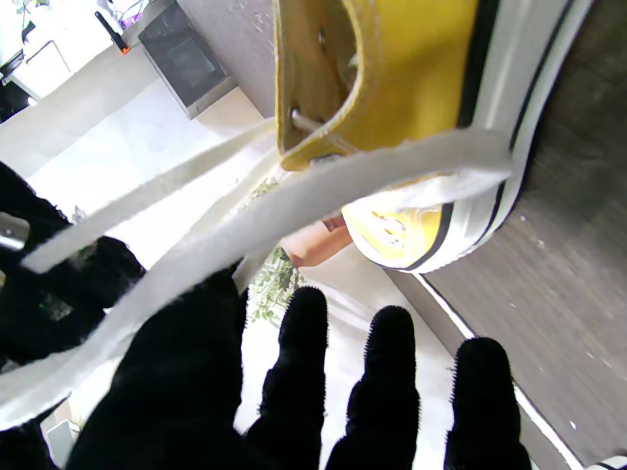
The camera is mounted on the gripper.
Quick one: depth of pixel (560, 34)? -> 9.0 centimetres
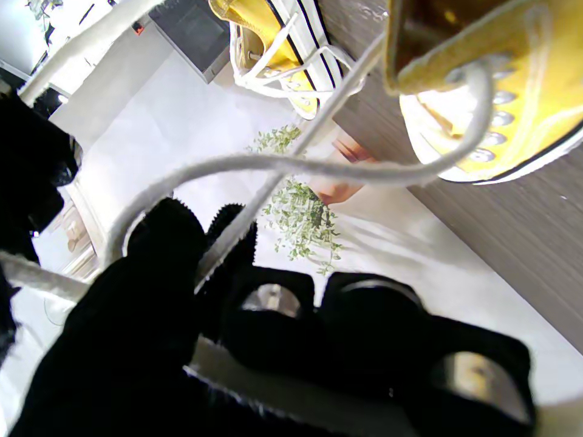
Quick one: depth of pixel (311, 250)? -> 53.6 centimetres
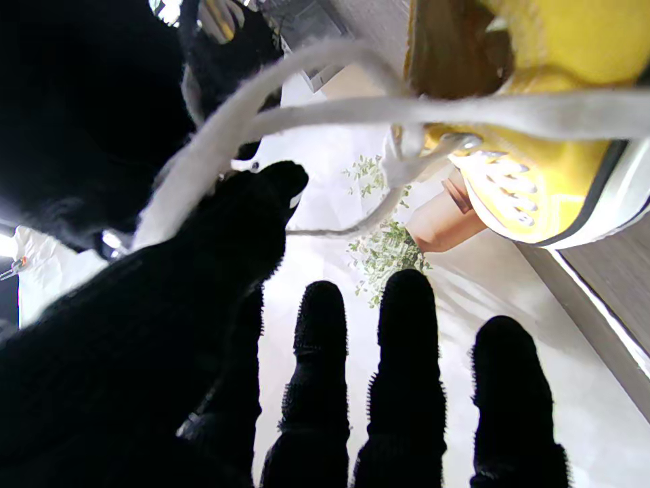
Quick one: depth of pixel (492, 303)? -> 45.6 centimetres
